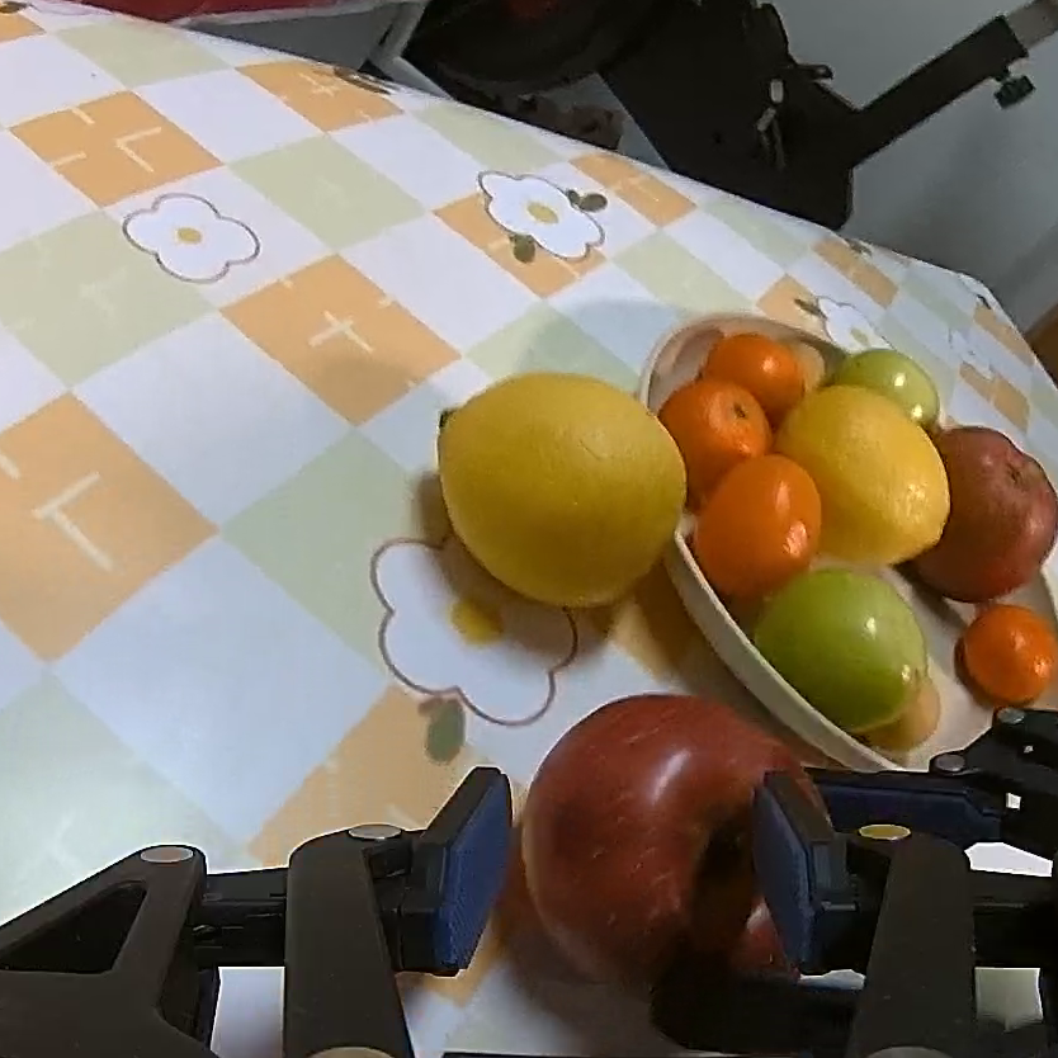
camera-frame move from the red apple near (637,853) to the yellow lemon near (560,475): 2 cm to the left, 7 cm up and 7 cm forward
To reach the white bowl near (722,641), the yellow lemon would have to move horizontally in the image, toward the right.
The answer for where the white bowl near (722,641) is vertically in the image relative to the yellow lemon is down.
